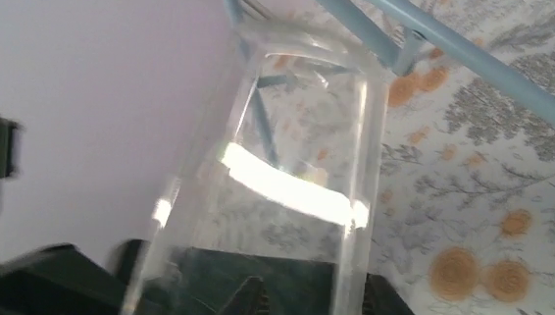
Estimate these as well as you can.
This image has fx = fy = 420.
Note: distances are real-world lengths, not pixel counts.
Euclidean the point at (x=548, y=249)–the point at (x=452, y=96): 0.17 m
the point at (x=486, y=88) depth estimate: 0.35 m
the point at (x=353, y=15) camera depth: 0.35 m
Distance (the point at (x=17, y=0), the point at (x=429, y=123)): 0.71 m
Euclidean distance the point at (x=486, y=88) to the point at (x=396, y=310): 0.33 m
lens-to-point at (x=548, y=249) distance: 0.25 m
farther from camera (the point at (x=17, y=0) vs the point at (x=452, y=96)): the point at (x=17, y=0)
